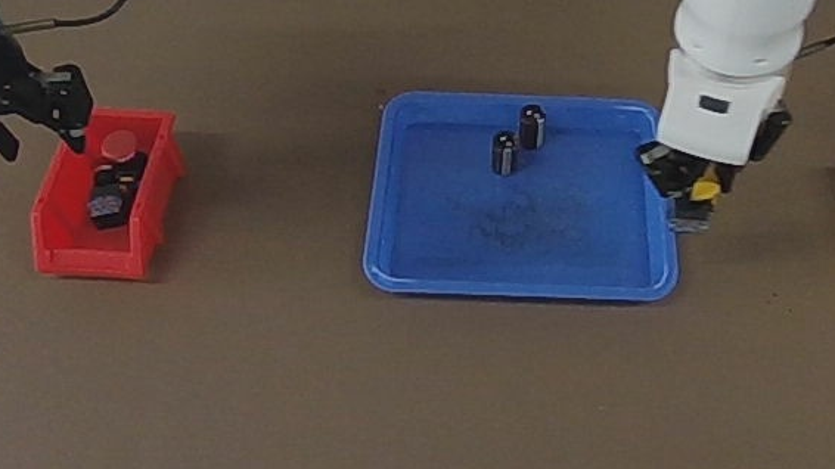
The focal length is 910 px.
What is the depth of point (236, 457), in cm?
86.2
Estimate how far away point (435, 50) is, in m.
1.17
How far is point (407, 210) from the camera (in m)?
1.02
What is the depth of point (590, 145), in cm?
108.0
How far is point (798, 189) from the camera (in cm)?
104.7
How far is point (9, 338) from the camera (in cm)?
92.9
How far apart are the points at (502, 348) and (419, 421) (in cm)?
11.1
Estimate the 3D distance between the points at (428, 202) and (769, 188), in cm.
39.5
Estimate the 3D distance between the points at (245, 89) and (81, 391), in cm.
39.9
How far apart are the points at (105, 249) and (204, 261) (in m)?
0.10
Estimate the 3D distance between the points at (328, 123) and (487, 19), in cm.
26.0
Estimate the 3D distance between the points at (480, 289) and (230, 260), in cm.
27.5
